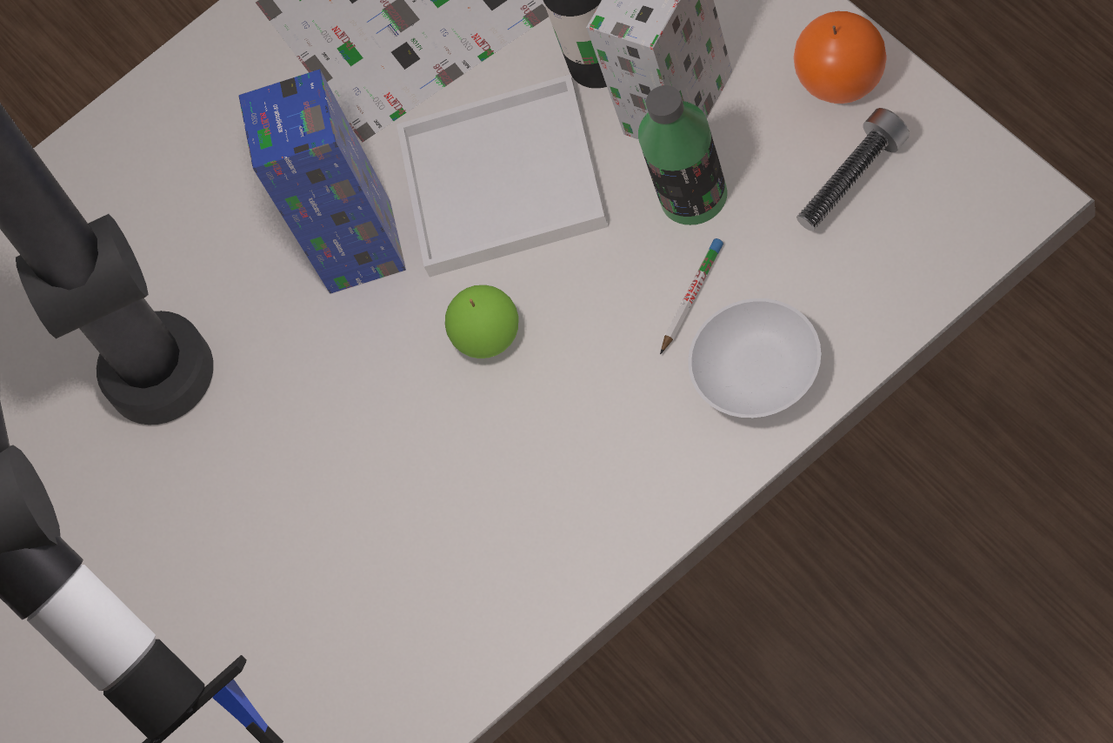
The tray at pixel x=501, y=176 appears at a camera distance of 2.2 m.
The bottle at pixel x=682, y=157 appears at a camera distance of 2.0 m.
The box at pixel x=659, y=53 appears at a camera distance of 2.0 m.
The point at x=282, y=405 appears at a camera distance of 2.1 m.
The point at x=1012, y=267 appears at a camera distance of 2.0 m.
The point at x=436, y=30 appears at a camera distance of 2.3 m.
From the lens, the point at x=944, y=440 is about 2.8 m away.
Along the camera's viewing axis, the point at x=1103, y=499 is 2.7 m out.
